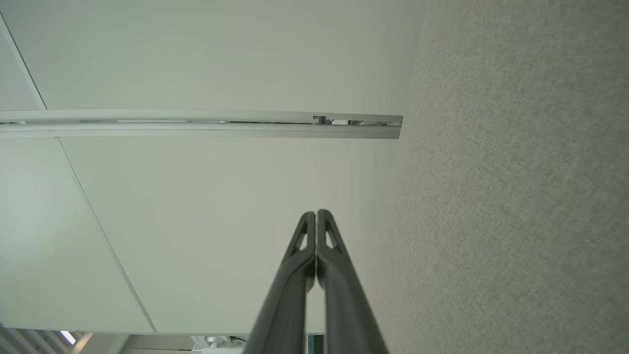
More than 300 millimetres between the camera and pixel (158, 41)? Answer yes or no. yes
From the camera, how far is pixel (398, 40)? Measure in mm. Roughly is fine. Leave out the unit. 526
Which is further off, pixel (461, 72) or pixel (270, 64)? pixel (270, 64)
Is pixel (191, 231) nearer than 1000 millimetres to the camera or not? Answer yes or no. yes
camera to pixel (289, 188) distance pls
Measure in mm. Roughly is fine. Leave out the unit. 684
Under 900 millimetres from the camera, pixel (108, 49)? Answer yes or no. yes
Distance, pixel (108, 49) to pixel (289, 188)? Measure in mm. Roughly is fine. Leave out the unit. 522
